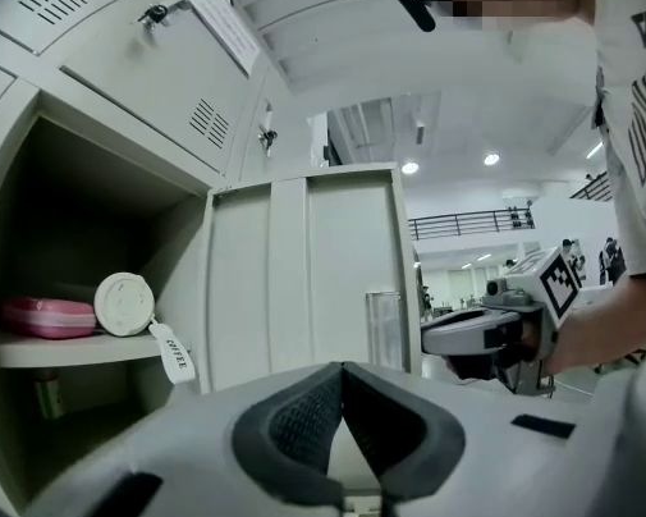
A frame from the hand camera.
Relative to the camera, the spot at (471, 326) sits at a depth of 0.13 metres.
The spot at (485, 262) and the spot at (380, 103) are 5.23 metres apart.
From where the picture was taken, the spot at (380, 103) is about 3.41 metres away.
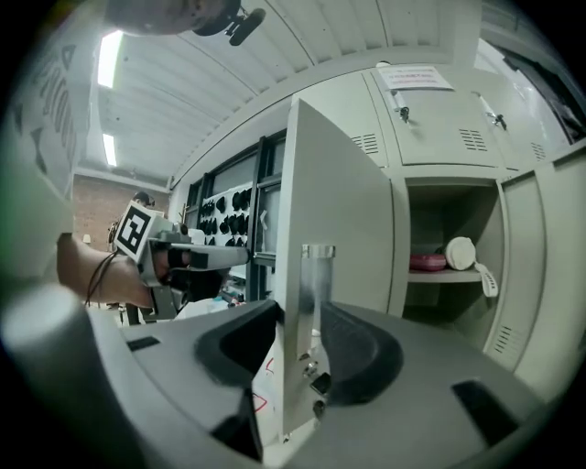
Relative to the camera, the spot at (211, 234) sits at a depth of 2.10 metres.
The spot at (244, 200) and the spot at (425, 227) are 1.75 metres apart.
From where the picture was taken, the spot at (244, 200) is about 1.67 metres away.
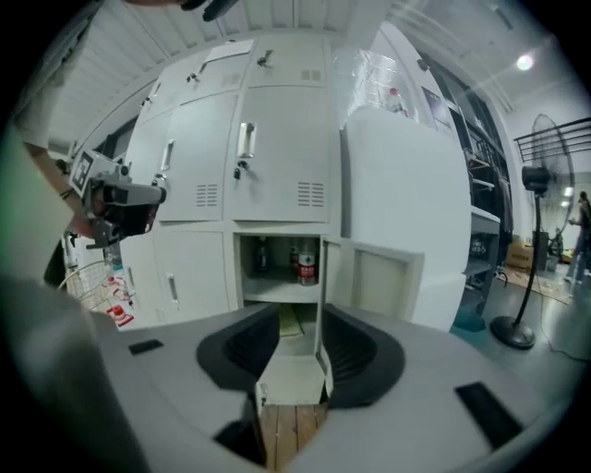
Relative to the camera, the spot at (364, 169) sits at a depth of 0.35 metres.
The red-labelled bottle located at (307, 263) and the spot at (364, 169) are 0.36 metres apart.
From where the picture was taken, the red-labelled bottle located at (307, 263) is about 0.50 metres away.
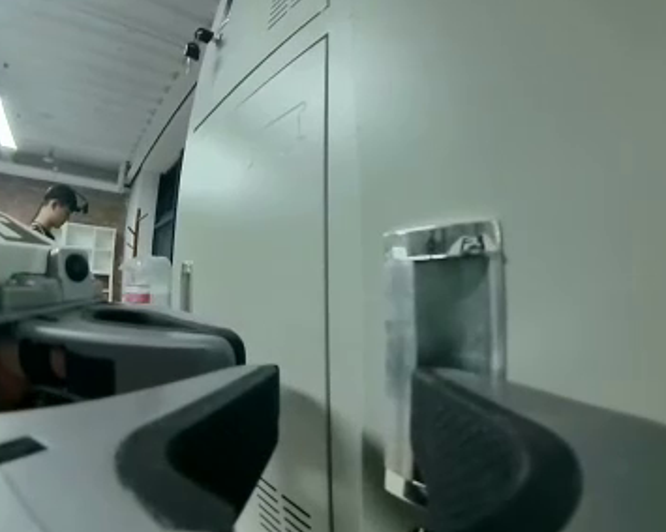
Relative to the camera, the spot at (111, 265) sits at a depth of 3.56 metres.
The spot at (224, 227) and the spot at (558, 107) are 0.24 metres apart.
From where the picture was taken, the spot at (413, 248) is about 0.11 metres away.
